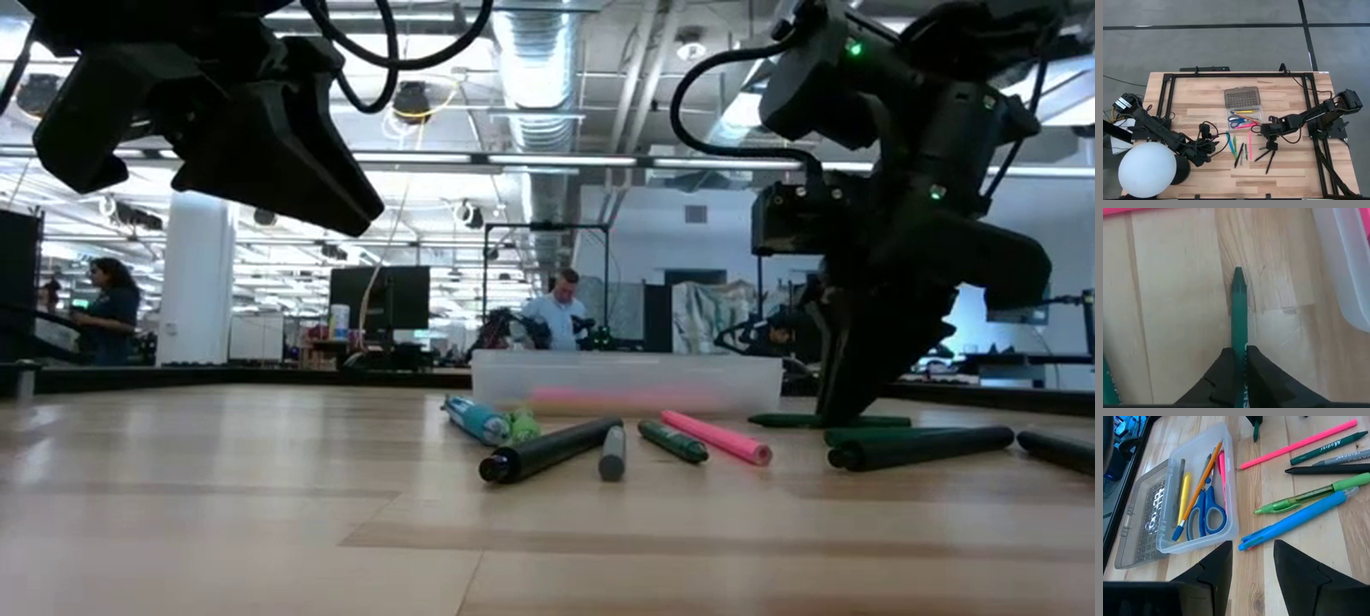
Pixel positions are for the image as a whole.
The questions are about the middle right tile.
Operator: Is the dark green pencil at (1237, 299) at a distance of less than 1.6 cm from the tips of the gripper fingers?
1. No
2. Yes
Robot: 1
